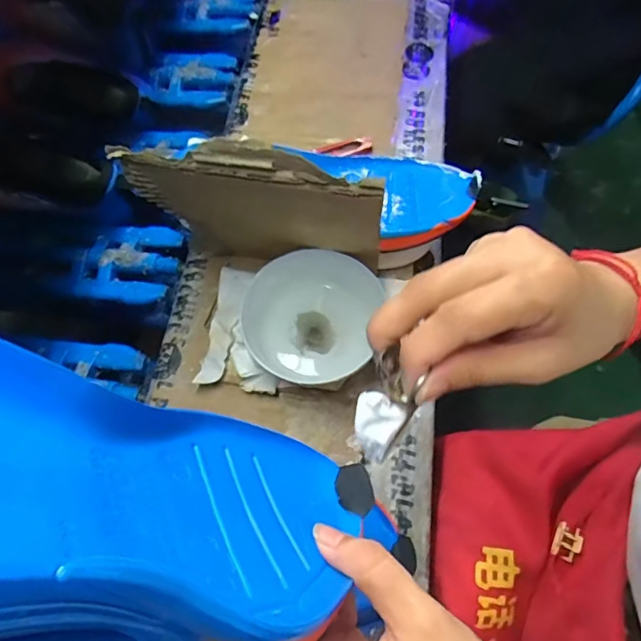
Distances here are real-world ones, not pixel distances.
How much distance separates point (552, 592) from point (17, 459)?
37.1 centimetres

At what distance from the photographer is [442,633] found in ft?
0.654

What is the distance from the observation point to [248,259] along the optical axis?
1.549ft

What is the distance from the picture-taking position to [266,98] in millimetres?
573

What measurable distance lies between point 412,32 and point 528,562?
59.3 centimetres

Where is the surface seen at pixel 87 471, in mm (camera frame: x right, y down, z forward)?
(-68, 44, 148)

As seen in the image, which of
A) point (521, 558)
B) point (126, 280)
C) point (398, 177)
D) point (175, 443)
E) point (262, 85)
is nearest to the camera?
point (175, 443)

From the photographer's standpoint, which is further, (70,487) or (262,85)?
(262,85)

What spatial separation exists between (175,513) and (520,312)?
15.4 centimetres

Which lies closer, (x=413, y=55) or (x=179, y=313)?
(x=179, y=313)

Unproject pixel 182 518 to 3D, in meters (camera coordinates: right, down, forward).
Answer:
(-0.047, 0.067, 0.172)

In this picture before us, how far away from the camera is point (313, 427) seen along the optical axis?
40.6 centimetres

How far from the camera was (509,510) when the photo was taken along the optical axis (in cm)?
41.5

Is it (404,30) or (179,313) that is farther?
(404,30)

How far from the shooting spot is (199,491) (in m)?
0.190

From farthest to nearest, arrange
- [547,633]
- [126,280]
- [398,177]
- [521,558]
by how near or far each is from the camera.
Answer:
1. [126,280]
2. [398,177]
3. [521,558]
4. [547,633]

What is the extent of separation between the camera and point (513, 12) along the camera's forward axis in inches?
34.84

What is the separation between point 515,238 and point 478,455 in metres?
0.296

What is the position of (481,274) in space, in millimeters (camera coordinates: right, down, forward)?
(72, -20, 226)

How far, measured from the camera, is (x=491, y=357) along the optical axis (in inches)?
9.00

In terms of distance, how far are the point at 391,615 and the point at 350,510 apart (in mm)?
58

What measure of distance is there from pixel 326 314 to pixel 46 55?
1.535 feet

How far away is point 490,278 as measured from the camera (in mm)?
224
